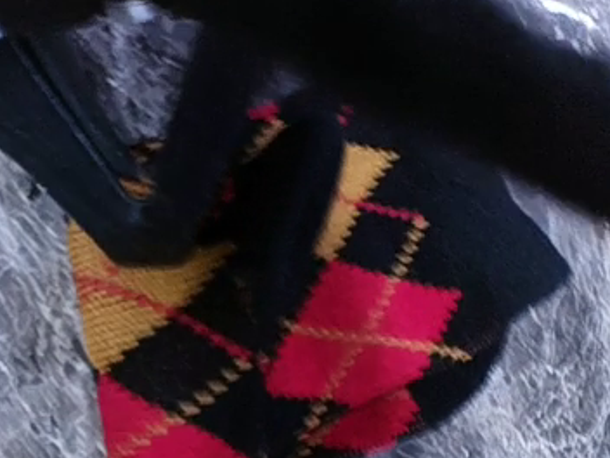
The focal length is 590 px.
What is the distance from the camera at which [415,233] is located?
5.89 inches

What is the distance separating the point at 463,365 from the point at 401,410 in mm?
19

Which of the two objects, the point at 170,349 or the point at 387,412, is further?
the point at 387,412

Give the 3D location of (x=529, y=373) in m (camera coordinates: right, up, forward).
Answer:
(0.076, -0.046, 0.184)

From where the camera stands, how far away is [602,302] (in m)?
0.209

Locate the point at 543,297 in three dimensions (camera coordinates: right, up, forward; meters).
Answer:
(0.060, -0.016, 0.140)

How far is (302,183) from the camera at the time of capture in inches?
4.92

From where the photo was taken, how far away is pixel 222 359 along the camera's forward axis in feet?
0.374

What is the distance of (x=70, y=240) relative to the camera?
0.401ft

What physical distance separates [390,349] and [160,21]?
0.335ft

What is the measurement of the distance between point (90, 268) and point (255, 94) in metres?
0.057

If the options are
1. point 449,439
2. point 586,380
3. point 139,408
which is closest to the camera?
point 139,408

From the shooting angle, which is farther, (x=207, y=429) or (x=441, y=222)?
(x=441, y=222)

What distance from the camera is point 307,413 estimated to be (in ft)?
0.444

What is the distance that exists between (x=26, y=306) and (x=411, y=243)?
0.094 meters

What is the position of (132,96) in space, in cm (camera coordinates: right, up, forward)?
(-4.2, 3.3, 14.0)

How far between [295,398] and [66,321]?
56mm

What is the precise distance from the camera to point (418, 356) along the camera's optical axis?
142 mm

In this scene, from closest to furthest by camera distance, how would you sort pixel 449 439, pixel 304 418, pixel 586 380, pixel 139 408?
pixel 139 408 < pixel 304 418 < pixel 449 439 < pixel 586 380

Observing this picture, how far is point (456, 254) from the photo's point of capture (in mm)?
147

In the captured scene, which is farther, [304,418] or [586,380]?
[586,380]

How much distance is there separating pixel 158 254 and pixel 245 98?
0.042 m

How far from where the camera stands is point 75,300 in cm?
12.5
